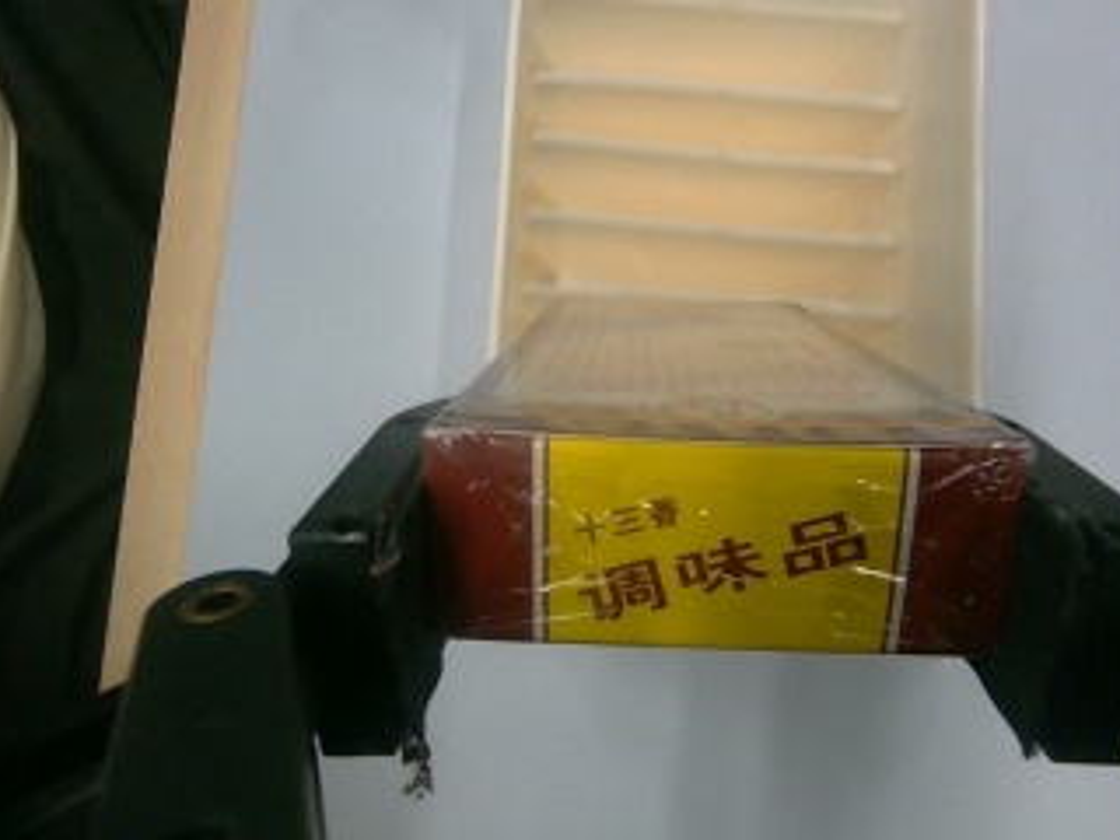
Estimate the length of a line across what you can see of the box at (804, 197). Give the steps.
Actual size ≈ 14.8 cm
Endpoints: (503, 194), (979, 199)
Size in pixels = √((979 - 503)² + (199 - 194)²) = 476 px
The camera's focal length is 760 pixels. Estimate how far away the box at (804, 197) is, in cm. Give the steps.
Distance from the camera = focal length × actual size / size in pixels = 760 × 14.8 / 476 = 23.6 cm
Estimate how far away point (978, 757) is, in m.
0.302
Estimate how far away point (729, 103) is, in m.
0.255
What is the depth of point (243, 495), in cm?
29.2
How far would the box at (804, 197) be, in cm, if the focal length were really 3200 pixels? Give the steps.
Distance from the camera = focal length × actual size / size in pixels = 3200 × 14.8 / 476 = 99.5 cm
